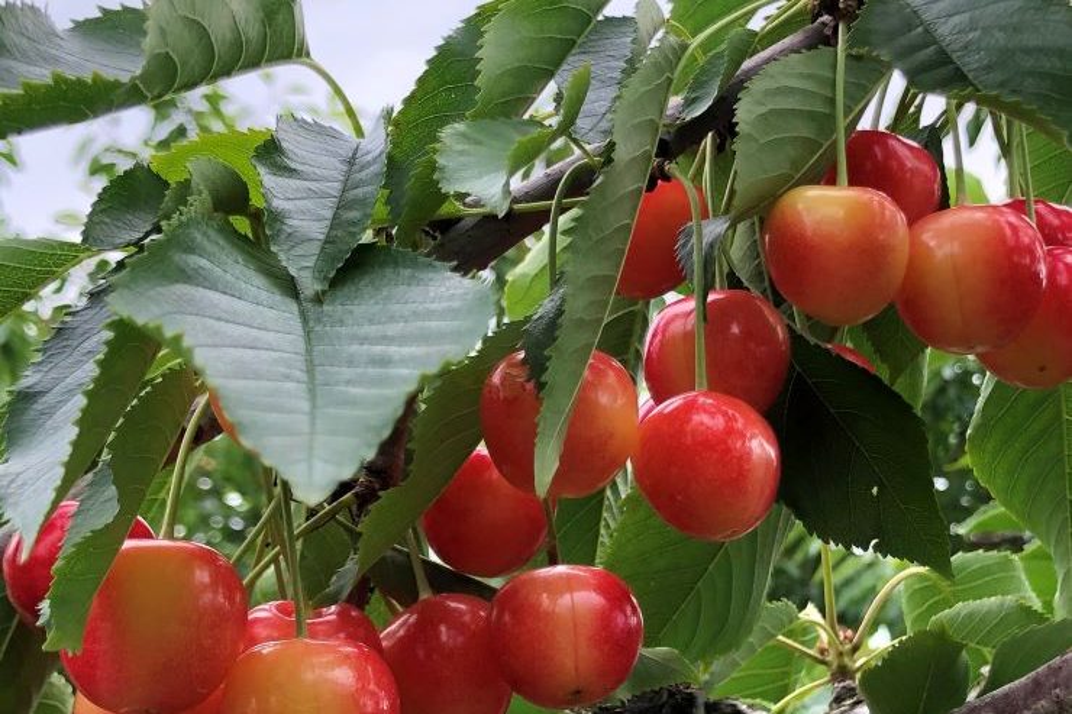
Euclidean distance the green leaf seen at [604, 245] to the cherry stem seen at [840, 109] - 6.2 centimeters
the red cherry seen at [584, 432] to the surface at [425, 345] straight line - 6.8 centimeters
sensor-to-red cherry seen at [584, 432] distance - 32.7 centimeters
